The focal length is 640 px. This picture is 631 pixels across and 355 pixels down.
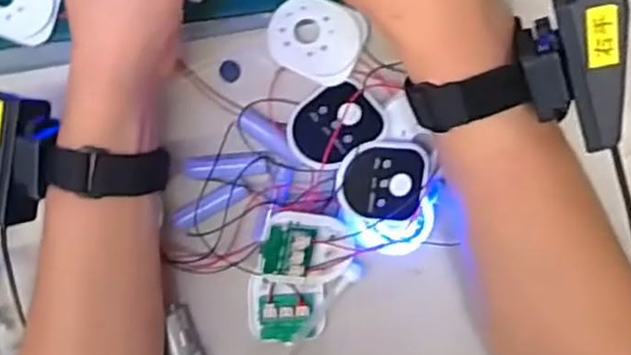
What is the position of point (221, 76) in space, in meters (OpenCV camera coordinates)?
(-0.060, -0.063, 0.406)

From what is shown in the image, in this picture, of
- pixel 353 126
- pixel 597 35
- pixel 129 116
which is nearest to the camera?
pixel 597 35

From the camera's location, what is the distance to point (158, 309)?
36.2 cm

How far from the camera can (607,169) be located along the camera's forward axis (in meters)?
0.43

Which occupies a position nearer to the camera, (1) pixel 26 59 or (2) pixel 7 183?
(2) pixel 7 183

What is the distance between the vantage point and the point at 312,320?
0.41 m

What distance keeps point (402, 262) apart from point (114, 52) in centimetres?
22.3

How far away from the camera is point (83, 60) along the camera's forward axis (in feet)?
0.99

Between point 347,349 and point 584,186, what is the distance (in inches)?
7.03

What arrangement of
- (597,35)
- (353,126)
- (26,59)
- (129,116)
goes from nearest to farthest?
(597,35)
(129,116)
(353,126)
(26,59)

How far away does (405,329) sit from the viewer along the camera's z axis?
42.1cm

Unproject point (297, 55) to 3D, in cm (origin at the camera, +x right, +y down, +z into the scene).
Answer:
(-1.2, -7.4, 39.8)

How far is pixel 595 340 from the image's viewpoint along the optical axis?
334 mm

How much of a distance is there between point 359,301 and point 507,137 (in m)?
0.15

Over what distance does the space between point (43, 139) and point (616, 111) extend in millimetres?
269

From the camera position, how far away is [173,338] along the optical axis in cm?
38.9

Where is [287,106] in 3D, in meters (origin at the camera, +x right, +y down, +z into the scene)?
(-0.018, -0.044, 0.398)

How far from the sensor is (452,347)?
16.47 inches

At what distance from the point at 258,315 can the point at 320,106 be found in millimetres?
138

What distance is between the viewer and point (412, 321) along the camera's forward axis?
1.377 ft

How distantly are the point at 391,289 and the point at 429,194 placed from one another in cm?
6.6

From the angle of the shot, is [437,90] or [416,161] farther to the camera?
[416,161]
